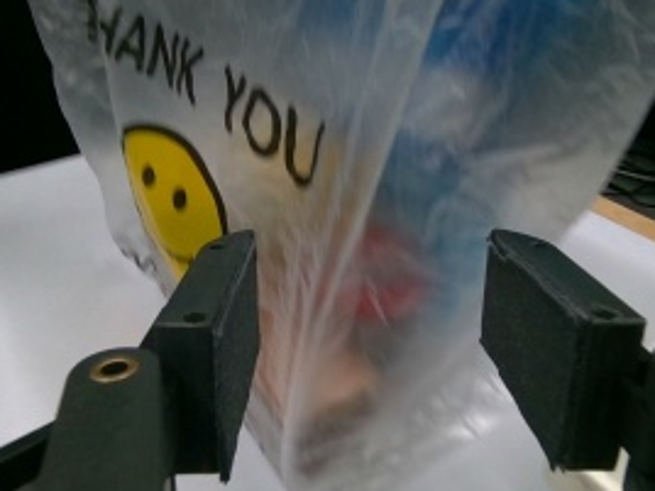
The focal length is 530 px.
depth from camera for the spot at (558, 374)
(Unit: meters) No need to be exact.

0.08

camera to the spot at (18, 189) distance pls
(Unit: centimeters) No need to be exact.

47

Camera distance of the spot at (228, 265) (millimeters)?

90

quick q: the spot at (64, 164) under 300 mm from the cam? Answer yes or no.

no

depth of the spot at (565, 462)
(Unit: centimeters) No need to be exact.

8

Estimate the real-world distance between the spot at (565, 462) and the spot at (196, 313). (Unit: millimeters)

56

